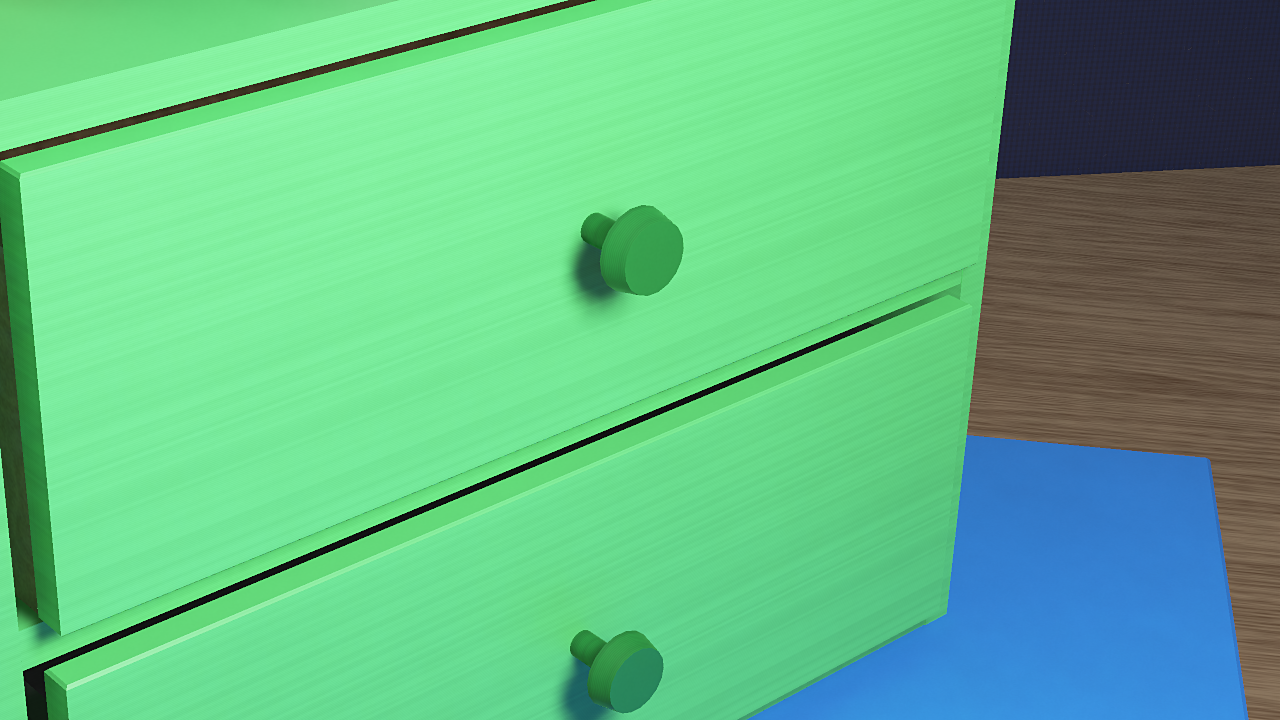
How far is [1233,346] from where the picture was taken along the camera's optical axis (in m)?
3.052

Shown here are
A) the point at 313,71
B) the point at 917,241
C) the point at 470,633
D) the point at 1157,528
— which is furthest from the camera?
the point at 1157,528

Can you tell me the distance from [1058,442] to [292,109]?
225.0cm

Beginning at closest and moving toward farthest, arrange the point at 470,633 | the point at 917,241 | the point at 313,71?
the point at 470,633
the point at 917,241
the point at 313,71

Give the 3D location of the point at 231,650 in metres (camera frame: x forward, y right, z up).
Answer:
(0.710, -0.119, -0.085)

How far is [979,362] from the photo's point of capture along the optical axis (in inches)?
117.70

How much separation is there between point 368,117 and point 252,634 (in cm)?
15.8

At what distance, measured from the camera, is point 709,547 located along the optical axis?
2.786 ft

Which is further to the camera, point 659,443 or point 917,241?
point 917,241

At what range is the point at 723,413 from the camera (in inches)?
32.54

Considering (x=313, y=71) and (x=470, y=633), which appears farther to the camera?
(x=313, y=71)

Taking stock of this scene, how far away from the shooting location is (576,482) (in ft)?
2.584

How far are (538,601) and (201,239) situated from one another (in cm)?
20.4

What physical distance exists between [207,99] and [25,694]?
0.296 meters

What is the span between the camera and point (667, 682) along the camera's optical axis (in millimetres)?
862

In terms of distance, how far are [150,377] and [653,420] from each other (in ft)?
0.703

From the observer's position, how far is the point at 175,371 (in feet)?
2.157

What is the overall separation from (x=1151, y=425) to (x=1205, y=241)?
55.0cm

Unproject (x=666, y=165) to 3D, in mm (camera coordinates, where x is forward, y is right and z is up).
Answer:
(761, 8, 61)

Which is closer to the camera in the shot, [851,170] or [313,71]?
[851,170]

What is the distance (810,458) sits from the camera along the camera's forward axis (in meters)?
0.870

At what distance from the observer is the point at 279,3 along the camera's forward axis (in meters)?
0.673

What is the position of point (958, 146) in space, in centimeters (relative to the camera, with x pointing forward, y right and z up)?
(86.1, 11.2, 7.5)
